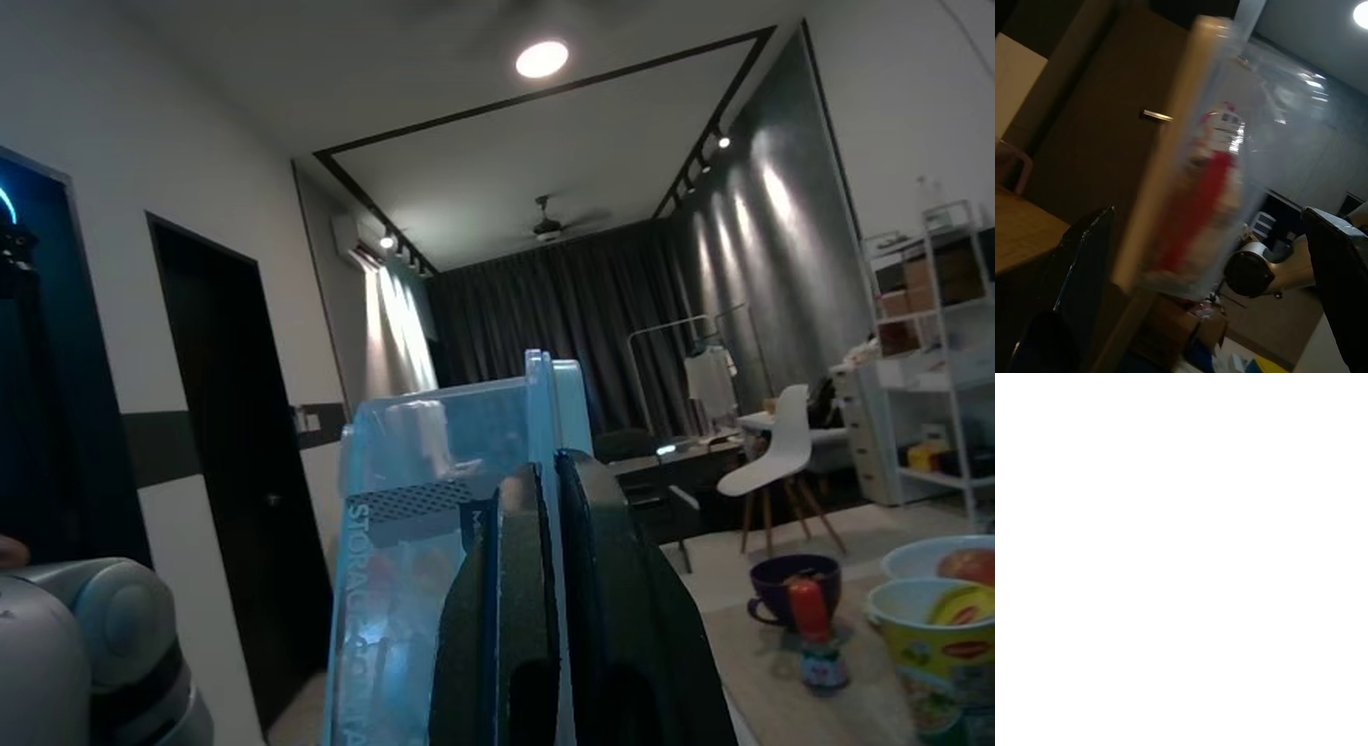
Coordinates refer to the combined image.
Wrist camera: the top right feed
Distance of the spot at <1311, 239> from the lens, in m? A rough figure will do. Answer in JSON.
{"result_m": 0.10}

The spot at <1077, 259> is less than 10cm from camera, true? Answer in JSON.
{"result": true}

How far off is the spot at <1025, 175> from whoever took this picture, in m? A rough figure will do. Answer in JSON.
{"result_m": 0.94}

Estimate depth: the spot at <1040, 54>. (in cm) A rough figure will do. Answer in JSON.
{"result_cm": 88}

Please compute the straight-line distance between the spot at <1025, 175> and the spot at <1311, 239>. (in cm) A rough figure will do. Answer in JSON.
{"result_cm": 99}

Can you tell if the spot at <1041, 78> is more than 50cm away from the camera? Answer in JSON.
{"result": true}

